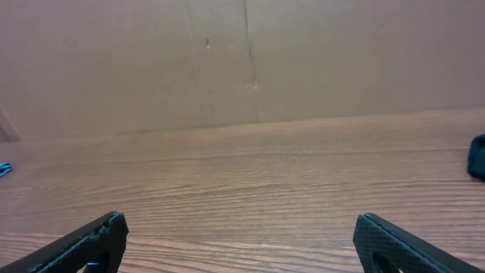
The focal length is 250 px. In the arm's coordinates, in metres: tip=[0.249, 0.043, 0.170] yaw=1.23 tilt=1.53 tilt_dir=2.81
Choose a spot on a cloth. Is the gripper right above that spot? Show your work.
Cloth: at (475, 170)
Where the gripper would land: below the picture
Error right in the picture ≈ 0.300 m
Error up in the picture ≈ 0.211 m
Picture right, in the arm's axes = (cos(yaw), sin(yaw)) = (cos(1.23), sin(1.23)) = (0.334, 0.942)
Picture up, in the arm's axes = (-sin(yaw), cos(yaw)) = (-0.942, 0.334)
Move = error right * picture right + error up * picture up = 0.300 * (0.334, 0.942) + 0.211 * (-0.942, 0.334) = (-0.099, 0.353) m
Goal = tip + move = (0.249, 0.043) + (-0.099, 0.353) = (0.150, 0.396) m
Length of the move = sqrt((-0.099)^2 + 0.353^2) = 0.367 m
Lined up (within 0.02 m)? 0.367 >= 0.02, so no
